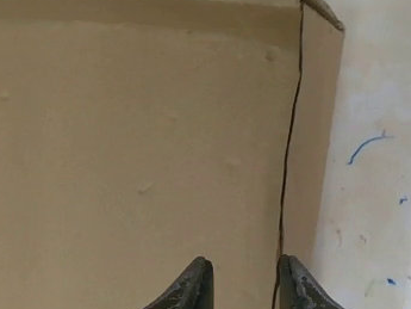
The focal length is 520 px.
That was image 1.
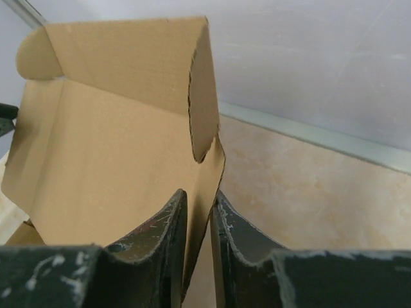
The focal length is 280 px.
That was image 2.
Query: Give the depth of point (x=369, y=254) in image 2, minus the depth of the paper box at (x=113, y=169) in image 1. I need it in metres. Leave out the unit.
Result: -0.208
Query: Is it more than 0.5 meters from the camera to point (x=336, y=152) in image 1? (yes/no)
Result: no
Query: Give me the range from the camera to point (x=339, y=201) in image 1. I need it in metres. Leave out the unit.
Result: 0.216
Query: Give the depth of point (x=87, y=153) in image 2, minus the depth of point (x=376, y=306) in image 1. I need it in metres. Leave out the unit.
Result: 0.046
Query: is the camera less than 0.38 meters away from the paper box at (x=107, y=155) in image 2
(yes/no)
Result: yes
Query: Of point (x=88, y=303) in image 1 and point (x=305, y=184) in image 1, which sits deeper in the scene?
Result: point (x=88, y=303) in image 1
